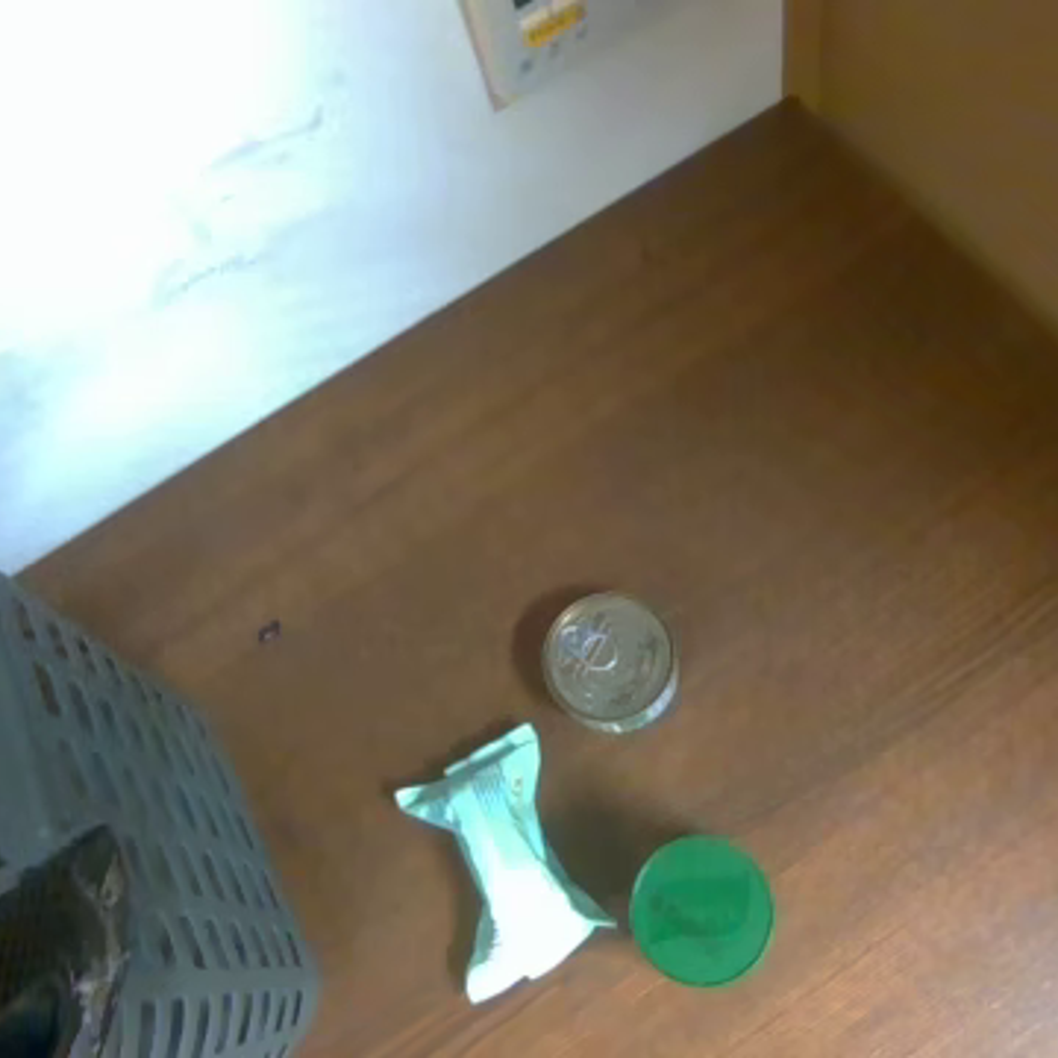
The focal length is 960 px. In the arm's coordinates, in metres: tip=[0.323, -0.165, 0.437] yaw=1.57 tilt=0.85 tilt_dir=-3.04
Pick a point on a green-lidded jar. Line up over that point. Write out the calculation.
Green-lidded jar: at (703, 894)
Going straight down, the gripper lands at: (718, 931)
Offset right in the picture ≈ -0.006 m
Offset up in the picture ≈ 0.015 m
Picture right, in the arm's axes = (cos(yaw), sin(yaw)) = (cos(1.57), sin(1.57)) = (0.001, 1.000)
Picture up, in the arm's axes = (-sin(yaw), cos(yaw)) = (-1.000, 0.001)
Move = offset right × picture right + offset up × picture up = -0.006 × (0.001, 1.000) + 0.015 × (-1.000, 0.001) = (-0.015, -0.006) m
Goal = tip + move = (0.323, -0.165) + (-0.015, -0.006) = (0.308, -0.171) m
Length of the move = √((-0.015)² + (-0.006)²) = 0.016 m
Already lined up (within 0.02 m)? 0.016 < 0.02, so yes
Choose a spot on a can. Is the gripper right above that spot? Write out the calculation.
Can: at (612, 659)
Going straight down, the gripper lands at: (718, 931)
Offset right in the picture ≈ -0.056 m
Offset up in the picture ≈ 0.142 m
Picture right, in the arm's axes = (cos(yaw), sin(yaw)) = (cos(1.57), sin(1.57)) = (0.001, 1.000)
Picture up, in the arm's axes = (-sin(yaw), cos(yaw)) = (-1.000, 0.001)
Move = offset right × picture right + offset up × picture up = -0.056 × (0.001, 1.000) + 0.142 × (-1.000, 0.001) = (-0.142, -0.056) m
Goal = tip + move = (0.323, -0.165) + (-0.142, -0.056) = (0.181, -0.221) m
Length of the move = √((-0.142)² + (-0.056)²) = 0.153 m
Lined up (within 0.02 m)? 0.153 ≥ 0.02, so no
